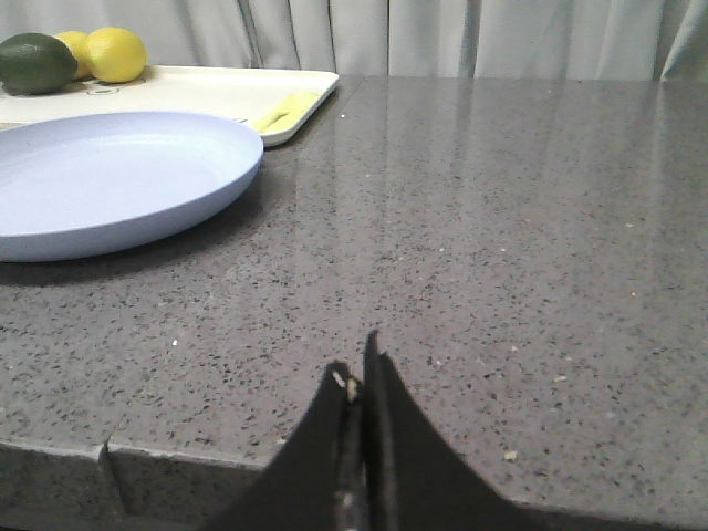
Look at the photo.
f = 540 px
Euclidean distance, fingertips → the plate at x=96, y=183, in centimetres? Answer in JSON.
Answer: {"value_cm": 34.2}
